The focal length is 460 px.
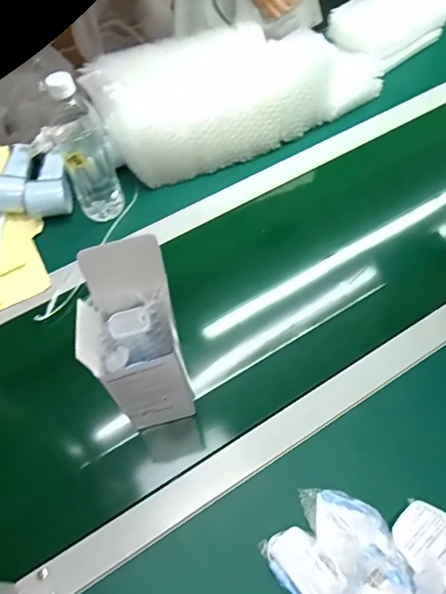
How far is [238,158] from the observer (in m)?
0.772

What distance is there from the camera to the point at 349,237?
1.055m

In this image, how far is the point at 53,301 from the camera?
0.651 meters

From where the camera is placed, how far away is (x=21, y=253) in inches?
27.18

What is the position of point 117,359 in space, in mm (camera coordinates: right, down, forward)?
(-96, 56, 419)

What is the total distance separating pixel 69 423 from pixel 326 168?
0.841 meters

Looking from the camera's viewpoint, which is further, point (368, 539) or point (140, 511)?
point (140, 511)

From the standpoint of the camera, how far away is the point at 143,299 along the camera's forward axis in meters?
0.432

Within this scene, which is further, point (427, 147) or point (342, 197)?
point (342, 197)

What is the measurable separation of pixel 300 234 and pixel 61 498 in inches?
33.37

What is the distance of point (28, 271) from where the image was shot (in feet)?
2.213

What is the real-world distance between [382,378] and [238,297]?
0.595 meters

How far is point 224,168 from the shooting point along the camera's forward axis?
2.541ft

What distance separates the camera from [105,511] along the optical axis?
1.163 meters

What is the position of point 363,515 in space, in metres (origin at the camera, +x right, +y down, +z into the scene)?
(0.142, 0.221, 0.470)

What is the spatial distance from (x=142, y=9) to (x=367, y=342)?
1.447 m

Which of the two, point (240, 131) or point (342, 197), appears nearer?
point (240, 131)

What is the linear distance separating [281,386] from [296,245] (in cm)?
45.9

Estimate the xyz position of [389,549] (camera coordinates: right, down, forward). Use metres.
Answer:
(0.158, 0.239, 0.442)

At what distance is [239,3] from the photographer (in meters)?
0.932

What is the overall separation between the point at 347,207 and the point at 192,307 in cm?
49.1

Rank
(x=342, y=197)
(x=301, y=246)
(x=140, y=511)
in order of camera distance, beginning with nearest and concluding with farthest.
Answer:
1. (x=140, y=511)
2. (x=342, y=197)
3. (x=301, y=246)

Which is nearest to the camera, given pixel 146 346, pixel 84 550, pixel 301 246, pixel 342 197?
pixel 146 346
